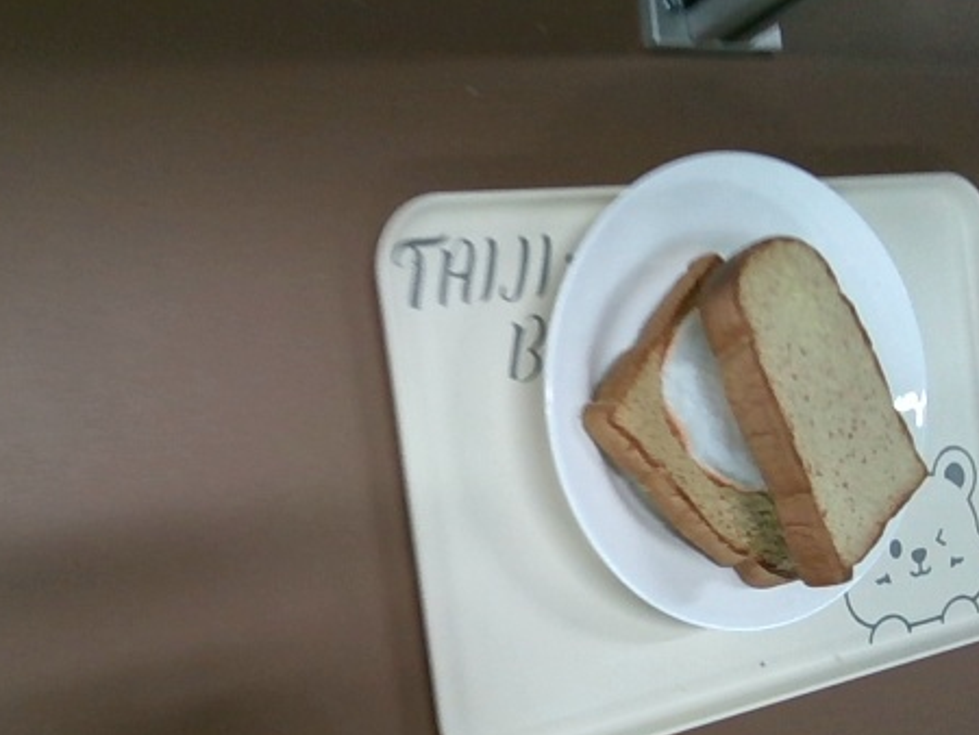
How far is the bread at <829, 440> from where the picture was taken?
~36.4 cm
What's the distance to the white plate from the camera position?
~41.2 cm
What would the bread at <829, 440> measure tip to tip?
~14.3 cm
